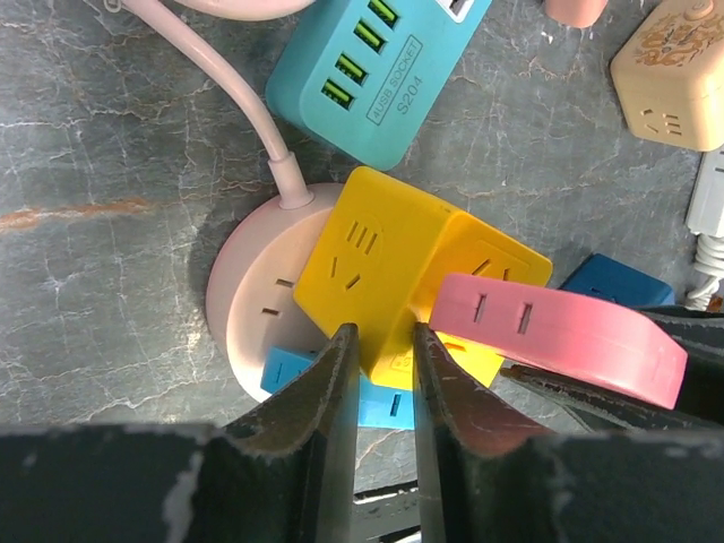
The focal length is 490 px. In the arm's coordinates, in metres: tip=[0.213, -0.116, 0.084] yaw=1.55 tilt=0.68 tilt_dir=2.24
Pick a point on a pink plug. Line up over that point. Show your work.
Pink plug: at (571, 334)
Where the gripper would land: (358, 309)
Error right in the image ≈ 0.014 m
Error up in the image ≈ 0.025 m, after correcting for the viewing angle (in raw pixels, the point is below the landing spot)
Image right, in the arm's axes = (cos(yaw), sin(yaw)) = (cos(1.55), sin(1.55)) = (0.021, 1.000)
Image up, in the arm's axes = (-sin(yaw), cos(yaw)) = (-1.000, 0.021)
Move = error right × image right + error up × image up = 0.014 × (0.021, 1.000) + 0.025 × (-1.000, 0.021) = (-0.025, 0.015) m
Target = tip + move = (0.213, -0.116) + (-0.025, 0.015) = (0.188, -0.101) m
Distance to move = √((-0.025)² + 0.015²) = 0.029 m
Lined up already (within 0.02 m)? 0.029 ≥ 0.02, so no
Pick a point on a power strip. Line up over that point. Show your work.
Power strip: at (375, 50)
Where the gripper would land: (358, 309)
Error right in the image ≈ 0.028 m
Error up in the image ≈ 0.077 m
Image right, in the arm's axes = (cos(yaw), sin(yaw)) = (cos(1.55), sin(1.55)) = (0.021, 1.000)
Image up, in the arm's axes = (-sin(yaw), cos(yaw)) = (-1.000, 0.021)
Move = error right × image right + error up × image up = 0.028 × (0.021, 1.000) + 0.077 × (-1.000, 0.021) = (-0.076, 0.030) m
Target = tip + move = (0.213, -0.116) + (-0.076, 0.030) = (0.137, -0.086) m
Distance to move = √((-0.076)² + 0.030²) = 0.082 m
Lined up already (within 0.02 m)? 0.082 ≥ 0.02, so no
